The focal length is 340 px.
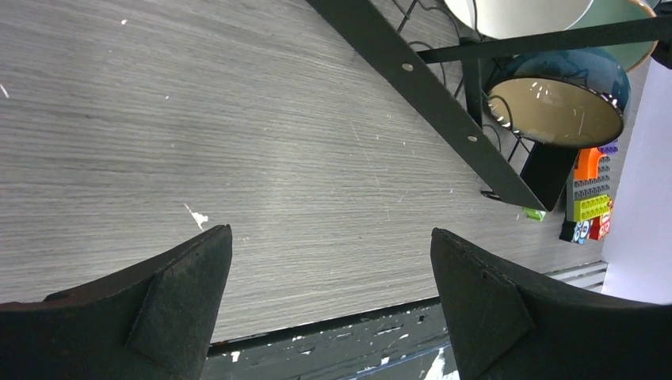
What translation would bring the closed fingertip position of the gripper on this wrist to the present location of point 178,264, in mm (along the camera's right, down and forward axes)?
(-42, 3, -52)

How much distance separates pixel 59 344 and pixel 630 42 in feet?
0.703

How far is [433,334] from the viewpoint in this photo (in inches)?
16.56

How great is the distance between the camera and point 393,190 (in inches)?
13.23

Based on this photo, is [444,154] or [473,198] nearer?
[444,154]

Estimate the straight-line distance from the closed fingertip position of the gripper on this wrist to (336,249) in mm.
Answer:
166

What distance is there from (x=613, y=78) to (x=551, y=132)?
0.295 ft

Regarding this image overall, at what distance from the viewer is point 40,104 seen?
0.597 feet

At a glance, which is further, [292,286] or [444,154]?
[444,154]

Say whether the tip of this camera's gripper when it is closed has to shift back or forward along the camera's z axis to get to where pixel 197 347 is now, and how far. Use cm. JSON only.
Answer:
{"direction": "back", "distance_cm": 3.8}

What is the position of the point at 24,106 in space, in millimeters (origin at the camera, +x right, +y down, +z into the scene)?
(-164, -45, 179)

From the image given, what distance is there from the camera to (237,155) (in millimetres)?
245

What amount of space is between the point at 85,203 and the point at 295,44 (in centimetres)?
17.5

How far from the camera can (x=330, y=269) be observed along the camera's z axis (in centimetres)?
31.2

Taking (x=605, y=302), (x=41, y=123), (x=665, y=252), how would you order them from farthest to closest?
(x=665, y=252), (x=41, y=123), (x=605, y=302)

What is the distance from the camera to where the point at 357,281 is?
13.15 inches

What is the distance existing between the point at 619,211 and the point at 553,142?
47.8 centimetres

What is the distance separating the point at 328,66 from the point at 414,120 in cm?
10.8

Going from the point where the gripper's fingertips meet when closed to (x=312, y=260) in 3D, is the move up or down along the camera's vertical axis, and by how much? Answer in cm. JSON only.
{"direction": "down", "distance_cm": 4.1}

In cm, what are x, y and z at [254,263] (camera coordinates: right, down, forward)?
(-6.4, 5.6, 27.0)

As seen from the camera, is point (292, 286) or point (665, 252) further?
point (665, 252)

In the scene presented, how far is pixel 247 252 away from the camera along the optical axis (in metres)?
0.265

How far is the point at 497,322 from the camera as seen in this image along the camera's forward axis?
8.7 cm

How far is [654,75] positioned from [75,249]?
91.4 cm

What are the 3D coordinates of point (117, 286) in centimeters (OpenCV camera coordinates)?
(-5.1, 2.2, 7.9)

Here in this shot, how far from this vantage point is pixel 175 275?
0.096 m

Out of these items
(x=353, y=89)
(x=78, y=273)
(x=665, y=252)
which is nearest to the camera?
(x=78, y=273)
